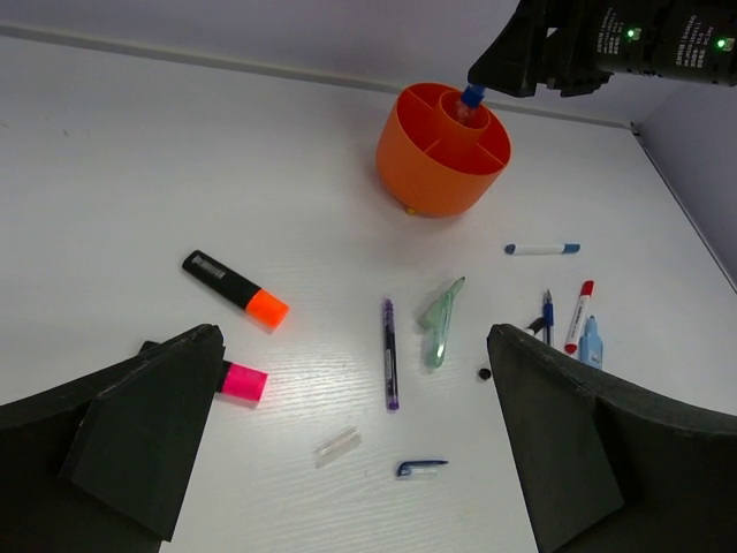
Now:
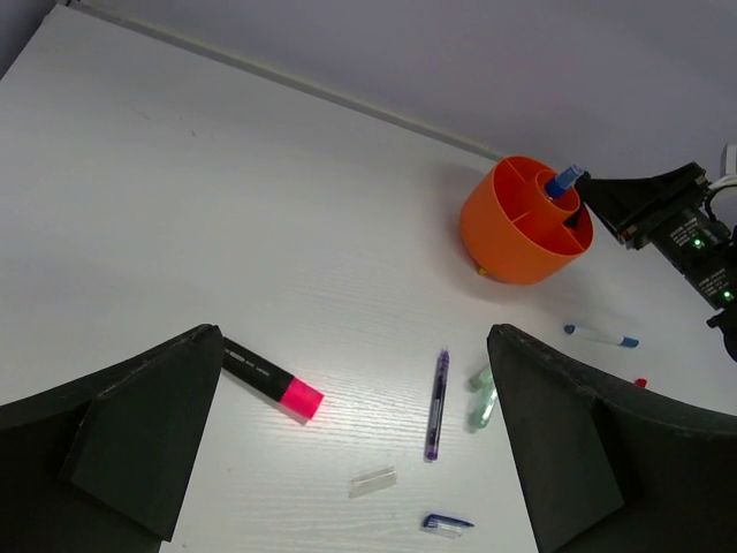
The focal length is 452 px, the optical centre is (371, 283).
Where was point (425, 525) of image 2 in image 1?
[399, 475]
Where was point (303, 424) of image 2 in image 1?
[253, 408]
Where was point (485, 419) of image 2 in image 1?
[439, 357]
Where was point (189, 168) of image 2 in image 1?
[67, 172]
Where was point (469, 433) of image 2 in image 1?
[427, 375]
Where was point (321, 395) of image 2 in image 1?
[265, 375]
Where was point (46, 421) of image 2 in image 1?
on the gripper
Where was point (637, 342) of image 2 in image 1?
[578, 246]
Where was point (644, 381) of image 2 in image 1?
[591, 283]
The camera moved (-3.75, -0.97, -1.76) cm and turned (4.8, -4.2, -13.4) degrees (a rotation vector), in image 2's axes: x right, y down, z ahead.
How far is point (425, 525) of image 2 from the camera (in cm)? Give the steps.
Same point in image 1: (399, 475)
Lens distortion: small
Corrected for the turn = (399, 475) rotated by (-4.8, 4.2, 13.4) degrees = (382, 527)
Shift in x = 382 - 425 = -43 px
Pixels from centre = 382 - 371 = 11 px
Depth = (focal length * move right - pixels from centre * move ahead) / shift = (452 * (-3.75) - 11 * (-1.76)) / (-43) = (-1695 - (-19.36)) / (-43) = -1675.64 / (-43) = 39.0 cm
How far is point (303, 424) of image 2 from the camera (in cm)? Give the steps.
Same point in image 1: (253, 408)
Lens distortion: small
Corrected for the turn = (253, 408) rotated by (-4.8, 4.2, 13.4) degrees = (255, 419)
Shift in x = 255 - 303 = -48 px
Pixels from centre = 255 - 371 = -116 px
Depth = (focal length * move right - pixels from centre * move ahead) / shift = (452 * (-3.75) - (-116) * (-1.76)) / (-48) = (-1695 - 204.16) / (-48) = -1899.16 / (-48) = 39.6 cm
